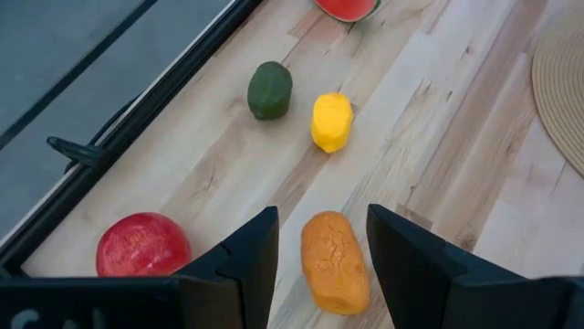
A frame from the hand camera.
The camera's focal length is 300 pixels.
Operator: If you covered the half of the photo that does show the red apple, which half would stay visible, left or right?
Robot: right
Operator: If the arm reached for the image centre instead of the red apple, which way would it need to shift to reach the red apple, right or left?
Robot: left
